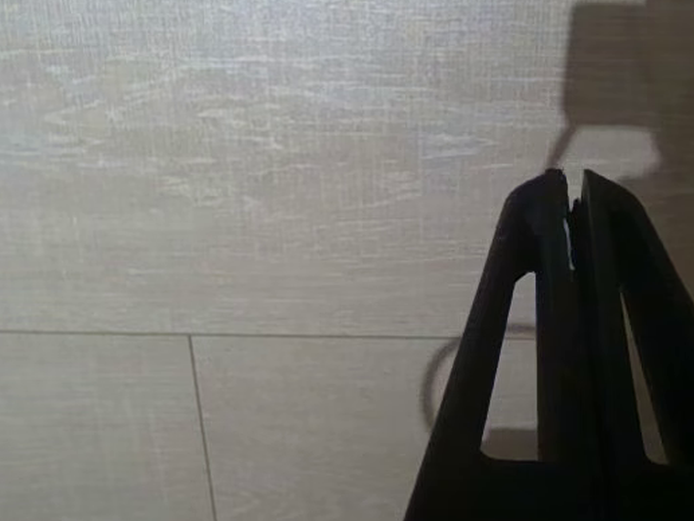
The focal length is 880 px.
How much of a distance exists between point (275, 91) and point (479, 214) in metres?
0.119

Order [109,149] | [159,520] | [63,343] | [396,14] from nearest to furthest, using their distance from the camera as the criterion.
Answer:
1. [396,14]
2. [109,149]
3. [63,343]
4. [159,520]

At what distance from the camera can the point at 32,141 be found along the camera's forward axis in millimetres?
474

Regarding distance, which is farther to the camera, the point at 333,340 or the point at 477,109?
the point at 333,340

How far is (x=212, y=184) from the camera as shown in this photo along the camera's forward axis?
0.467 metres

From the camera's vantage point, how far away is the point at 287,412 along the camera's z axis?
1.701 ft

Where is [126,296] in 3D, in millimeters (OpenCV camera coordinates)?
(-117, 19, 503)

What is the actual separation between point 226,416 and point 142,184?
0.476ft

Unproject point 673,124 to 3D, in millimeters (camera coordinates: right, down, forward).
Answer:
(162, -68, 413)

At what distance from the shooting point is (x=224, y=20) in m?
0.431

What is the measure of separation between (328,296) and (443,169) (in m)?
0.096

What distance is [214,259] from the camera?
48.5cm

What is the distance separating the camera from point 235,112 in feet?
1.472

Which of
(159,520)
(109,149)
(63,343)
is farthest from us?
(159,520)

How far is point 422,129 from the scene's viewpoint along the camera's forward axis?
0.436 metres

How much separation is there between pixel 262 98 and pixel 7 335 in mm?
207

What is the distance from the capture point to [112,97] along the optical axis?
45.6 centimetres

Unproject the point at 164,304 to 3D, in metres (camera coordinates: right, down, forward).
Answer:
(-0.097, 0.023, 0.501)

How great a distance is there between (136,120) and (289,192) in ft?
0.274

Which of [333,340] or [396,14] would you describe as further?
[333,340]

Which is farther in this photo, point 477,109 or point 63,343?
point 63,343

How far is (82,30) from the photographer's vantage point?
0.445 m

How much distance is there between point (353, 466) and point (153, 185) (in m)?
0.199
